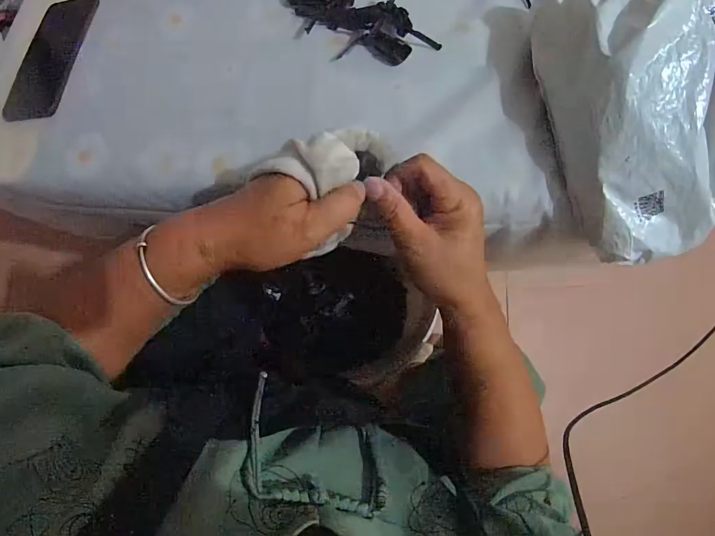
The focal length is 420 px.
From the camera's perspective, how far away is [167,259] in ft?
0.800

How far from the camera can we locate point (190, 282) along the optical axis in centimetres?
25.2

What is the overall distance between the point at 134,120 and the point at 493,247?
14.08 inches

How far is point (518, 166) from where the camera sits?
355mm

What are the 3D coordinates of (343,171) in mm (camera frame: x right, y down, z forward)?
(-8, -54, 234)

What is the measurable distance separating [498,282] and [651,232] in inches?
22.01

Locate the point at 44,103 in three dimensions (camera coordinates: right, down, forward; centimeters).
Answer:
(-31.0, -15.2, 30.9)

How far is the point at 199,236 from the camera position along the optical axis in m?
0.240

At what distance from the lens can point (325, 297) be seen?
69.4cm

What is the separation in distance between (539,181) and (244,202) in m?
0.263

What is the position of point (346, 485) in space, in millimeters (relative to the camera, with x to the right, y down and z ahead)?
(-6, 145, 255)

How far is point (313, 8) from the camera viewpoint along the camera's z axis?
1.184 ft

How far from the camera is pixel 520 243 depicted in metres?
0.398

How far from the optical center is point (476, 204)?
0.898 feet

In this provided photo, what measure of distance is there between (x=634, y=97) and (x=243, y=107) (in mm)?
340

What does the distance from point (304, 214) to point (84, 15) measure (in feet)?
1.251

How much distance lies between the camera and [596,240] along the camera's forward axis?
1.121ft
